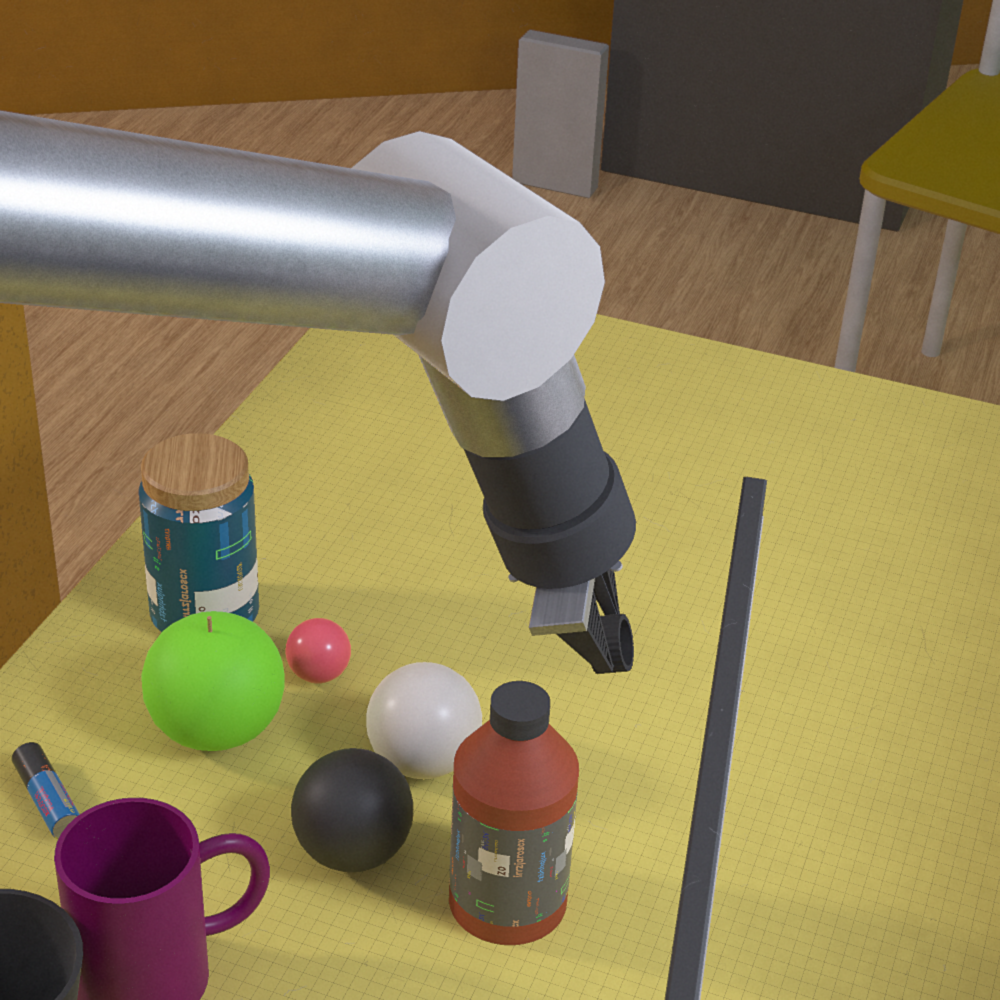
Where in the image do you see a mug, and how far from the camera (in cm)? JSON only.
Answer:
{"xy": [155, 924], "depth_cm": 90.1}

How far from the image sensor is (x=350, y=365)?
144.8cm

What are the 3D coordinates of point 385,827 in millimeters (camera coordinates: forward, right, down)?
(999, -61, 174)

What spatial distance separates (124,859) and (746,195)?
2.49 m

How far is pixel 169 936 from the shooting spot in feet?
2.99

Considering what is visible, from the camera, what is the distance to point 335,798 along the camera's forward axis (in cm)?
99.5

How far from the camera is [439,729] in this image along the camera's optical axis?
1.05 metres

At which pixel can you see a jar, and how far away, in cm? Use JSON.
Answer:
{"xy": [198, 529], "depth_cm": 112.0}

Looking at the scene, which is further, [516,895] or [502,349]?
[516,895]

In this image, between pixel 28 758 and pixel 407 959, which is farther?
pixel 28 758

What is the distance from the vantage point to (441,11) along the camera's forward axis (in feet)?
11.44

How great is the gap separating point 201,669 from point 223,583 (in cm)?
10.2

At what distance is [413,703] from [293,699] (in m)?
0.12

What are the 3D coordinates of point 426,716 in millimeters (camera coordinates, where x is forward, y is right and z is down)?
(1052, -41, 121)

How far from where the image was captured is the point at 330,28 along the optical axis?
3460mm

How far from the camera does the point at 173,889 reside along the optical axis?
0.90 meters

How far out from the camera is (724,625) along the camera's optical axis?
0.56 m

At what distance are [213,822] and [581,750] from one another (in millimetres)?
220
